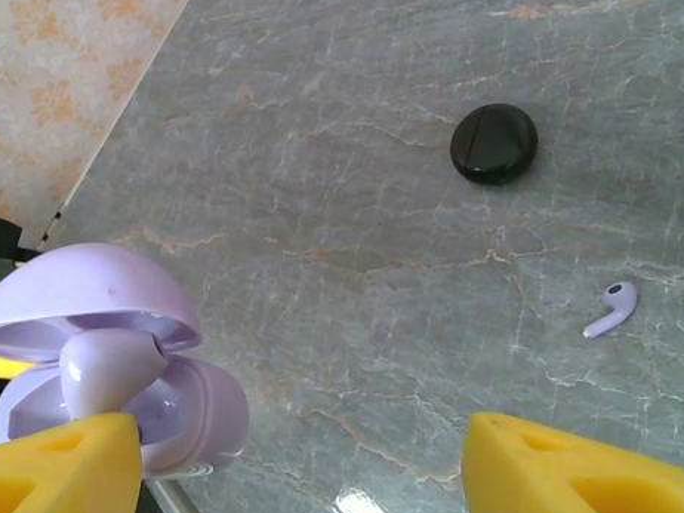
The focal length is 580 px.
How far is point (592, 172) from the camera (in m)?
0.309
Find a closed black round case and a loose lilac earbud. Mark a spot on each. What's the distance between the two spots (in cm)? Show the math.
Closed black round case: pixel (493, 146), depth ≈ 32.8 cm
Loose lilac earbud: pixel (625, 301), depth ≈ 27.0 cm
Offset in the image plane ≈ 9.1 cm
Depth offset = 32.8 - 27.0 = 5.8 cm
Distance = sqrt(offset in the image plane^2 + depth offset^2) = sqrt(9.1^2 + 5.8^2) = 10.8 cm
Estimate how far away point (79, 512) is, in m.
0.070
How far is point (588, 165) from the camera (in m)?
0.312
